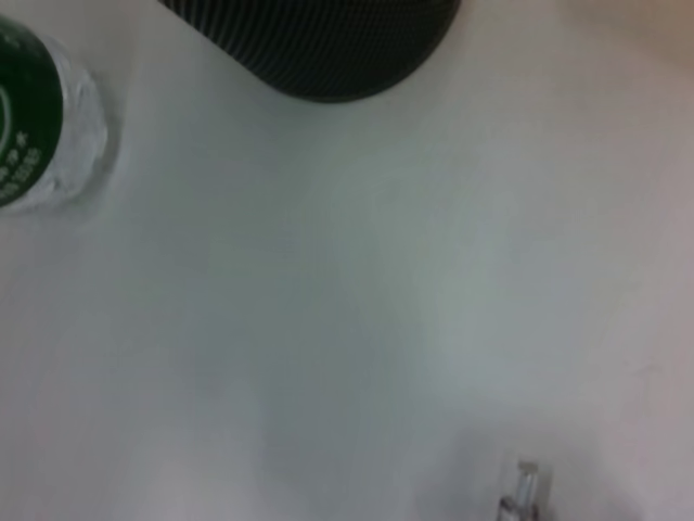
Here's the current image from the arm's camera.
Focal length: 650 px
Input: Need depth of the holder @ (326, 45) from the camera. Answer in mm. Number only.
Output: 159
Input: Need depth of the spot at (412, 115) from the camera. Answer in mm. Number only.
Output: 197
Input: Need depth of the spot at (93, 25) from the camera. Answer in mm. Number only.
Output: 223
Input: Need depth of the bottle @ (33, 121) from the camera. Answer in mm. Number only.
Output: 179
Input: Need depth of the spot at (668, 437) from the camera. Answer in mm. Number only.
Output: 180
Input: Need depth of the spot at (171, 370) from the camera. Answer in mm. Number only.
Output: 215
